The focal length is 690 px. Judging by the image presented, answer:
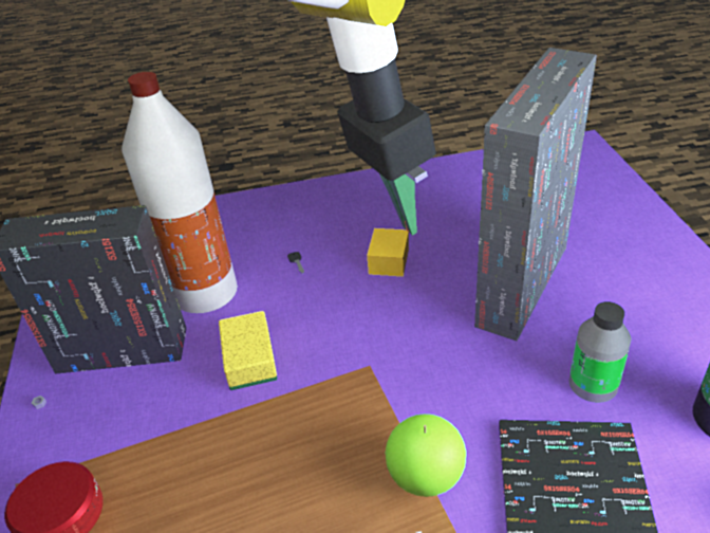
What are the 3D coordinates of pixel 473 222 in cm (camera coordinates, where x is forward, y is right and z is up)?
(102.0, 17.7, 6.5)

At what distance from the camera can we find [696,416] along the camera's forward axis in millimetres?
723

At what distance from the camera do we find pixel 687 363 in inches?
31.02

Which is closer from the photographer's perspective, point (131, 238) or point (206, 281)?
point (131, 238)

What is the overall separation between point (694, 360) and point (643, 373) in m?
0.066

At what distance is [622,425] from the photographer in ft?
2.359

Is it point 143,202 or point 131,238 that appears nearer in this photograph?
point 131,238

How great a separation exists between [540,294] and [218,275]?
416 mm

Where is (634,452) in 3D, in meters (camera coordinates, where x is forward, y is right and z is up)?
(0.694, 0.284, -0.189)

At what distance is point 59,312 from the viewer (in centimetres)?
78.8

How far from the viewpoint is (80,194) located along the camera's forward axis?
2541 millimetres

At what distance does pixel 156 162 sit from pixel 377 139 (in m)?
0.288

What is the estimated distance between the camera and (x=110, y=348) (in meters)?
0.831

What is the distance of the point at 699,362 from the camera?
788 mm

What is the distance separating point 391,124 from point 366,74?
5.2 cm

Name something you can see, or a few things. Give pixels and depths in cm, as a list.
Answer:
- sponge (246, 350): 80.9 cm
- block (388, 252): 92.9 cm
- bottle (600, 354): 70.8 cm
- box (529, 187): 69.1 cm

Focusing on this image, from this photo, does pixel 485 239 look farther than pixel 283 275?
No

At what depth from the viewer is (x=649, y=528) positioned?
63.2cm
